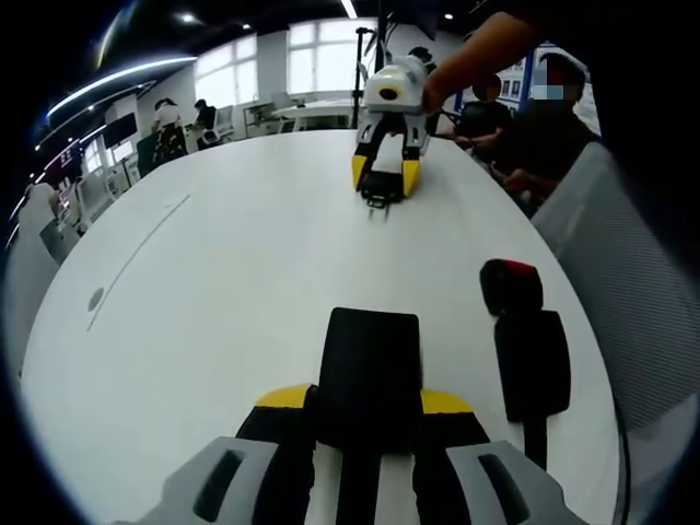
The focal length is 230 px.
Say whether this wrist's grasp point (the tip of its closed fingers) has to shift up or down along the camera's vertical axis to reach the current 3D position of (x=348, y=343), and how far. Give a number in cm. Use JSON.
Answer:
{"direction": "up", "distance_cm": 2.8}

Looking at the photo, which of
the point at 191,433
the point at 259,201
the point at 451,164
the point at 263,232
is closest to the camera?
the point at 191,433

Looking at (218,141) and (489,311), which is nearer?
(489,311)

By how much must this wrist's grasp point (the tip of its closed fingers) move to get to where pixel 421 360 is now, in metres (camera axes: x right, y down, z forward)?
(0.036, -0.006, 0.024)

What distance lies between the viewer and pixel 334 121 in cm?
236.4

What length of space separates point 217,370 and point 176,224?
0.823 ft

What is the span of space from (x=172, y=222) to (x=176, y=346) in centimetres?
23.0

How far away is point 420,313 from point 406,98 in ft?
0.839

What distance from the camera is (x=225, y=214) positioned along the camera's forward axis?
258 millimetres

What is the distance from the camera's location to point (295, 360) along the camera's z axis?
5.42 inches

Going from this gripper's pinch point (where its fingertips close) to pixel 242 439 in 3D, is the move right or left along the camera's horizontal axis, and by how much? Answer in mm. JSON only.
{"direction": "left", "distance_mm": 43}

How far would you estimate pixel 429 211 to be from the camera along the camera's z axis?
0.855ft

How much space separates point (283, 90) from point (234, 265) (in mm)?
4495

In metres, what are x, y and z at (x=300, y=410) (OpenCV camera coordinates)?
(-0.024, 0.053, 0.080)

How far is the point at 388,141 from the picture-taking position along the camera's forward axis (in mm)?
490

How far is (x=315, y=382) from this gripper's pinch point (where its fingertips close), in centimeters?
3.3

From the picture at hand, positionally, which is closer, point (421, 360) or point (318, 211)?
point (421, 360)

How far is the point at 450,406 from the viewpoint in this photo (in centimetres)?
8.1

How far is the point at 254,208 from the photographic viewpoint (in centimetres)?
26.6

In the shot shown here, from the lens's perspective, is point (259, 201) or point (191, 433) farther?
point (259, 201)

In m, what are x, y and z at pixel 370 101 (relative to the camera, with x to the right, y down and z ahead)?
(0.013, -0.231, 0.238)

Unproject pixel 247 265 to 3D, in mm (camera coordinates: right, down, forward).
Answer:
(-103, -12, 195)

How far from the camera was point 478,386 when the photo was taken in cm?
12.5

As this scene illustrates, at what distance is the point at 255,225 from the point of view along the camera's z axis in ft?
0.780

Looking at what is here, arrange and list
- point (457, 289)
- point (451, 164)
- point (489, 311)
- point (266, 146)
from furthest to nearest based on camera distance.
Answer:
point (266, 146) → point (451, 164) → point (457, 289) → point (489, 311)

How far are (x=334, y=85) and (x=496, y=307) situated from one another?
4.411 metres

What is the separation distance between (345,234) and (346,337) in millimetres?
137
